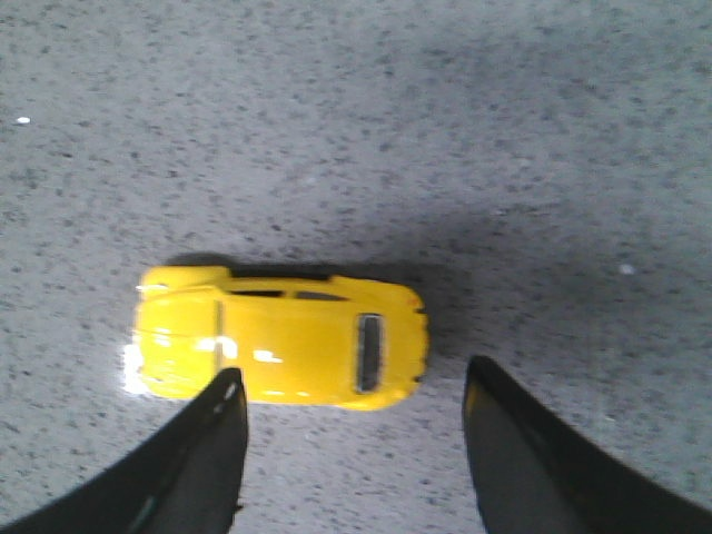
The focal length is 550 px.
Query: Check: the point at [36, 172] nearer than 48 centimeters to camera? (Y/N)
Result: Y.
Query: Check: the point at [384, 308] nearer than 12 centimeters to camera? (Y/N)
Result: N.
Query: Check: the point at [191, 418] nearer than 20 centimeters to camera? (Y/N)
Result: Y.
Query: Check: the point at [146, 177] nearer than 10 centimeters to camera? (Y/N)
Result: N.
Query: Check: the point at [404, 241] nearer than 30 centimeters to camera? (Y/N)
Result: Y.
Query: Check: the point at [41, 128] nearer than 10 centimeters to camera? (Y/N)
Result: N.
